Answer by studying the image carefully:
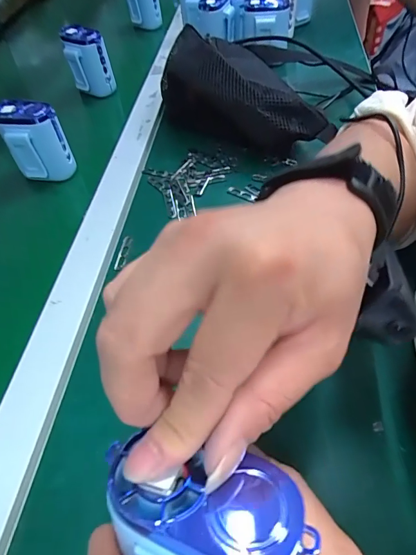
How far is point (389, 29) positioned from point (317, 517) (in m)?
1.007

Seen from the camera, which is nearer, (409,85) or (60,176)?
(60,176)

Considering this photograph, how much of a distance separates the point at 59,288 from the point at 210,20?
50.6 cm

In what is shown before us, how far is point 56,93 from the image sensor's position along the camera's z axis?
105.5cm

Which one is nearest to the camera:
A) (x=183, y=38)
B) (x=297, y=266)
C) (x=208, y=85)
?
(x=297, y=266)

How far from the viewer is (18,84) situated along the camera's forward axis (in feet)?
2.931

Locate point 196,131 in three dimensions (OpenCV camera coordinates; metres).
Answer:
(-0.015, -0.185, 0.480)

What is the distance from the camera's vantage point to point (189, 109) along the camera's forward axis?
470mm

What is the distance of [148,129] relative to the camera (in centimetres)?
50.8

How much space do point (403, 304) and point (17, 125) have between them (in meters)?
0.411

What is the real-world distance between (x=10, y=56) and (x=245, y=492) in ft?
3.520

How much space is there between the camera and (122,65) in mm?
865

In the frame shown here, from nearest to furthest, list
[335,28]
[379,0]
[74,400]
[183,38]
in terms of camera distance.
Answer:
1. [74,400]
2. [183,38]
3. [335,28]
4. [379,0]

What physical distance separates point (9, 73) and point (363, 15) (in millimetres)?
1157

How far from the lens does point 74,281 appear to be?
35.4 cm

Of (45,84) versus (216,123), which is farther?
(45,84)

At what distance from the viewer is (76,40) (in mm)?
529

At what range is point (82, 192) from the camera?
0.501 m

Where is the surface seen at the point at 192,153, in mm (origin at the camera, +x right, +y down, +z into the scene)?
(-18, -151, 461)

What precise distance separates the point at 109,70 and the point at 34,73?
1.827 feet

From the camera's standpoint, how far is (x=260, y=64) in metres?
0.484

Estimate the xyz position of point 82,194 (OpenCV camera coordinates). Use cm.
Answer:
(-16.8, -11.1, 50.5)

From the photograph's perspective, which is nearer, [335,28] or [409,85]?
[409,85]
